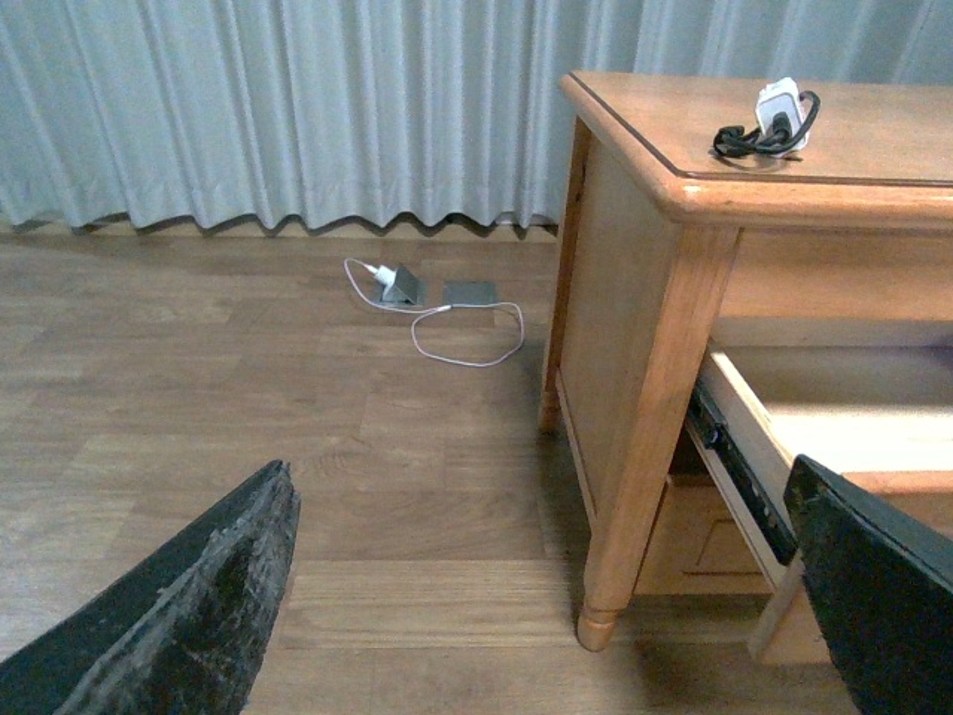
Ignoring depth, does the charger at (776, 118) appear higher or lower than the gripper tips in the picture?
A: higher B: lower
A
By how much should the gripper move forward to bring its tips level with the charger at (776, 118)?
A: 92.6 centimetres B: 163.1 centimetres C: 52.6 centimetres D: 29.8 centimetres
D
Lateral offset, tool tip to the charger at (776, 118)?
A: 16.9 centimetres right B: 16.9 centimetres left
A
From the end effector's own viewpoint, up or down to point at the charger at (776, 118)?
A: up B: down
A
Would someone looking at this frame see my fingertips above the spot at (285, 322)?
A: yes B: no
B
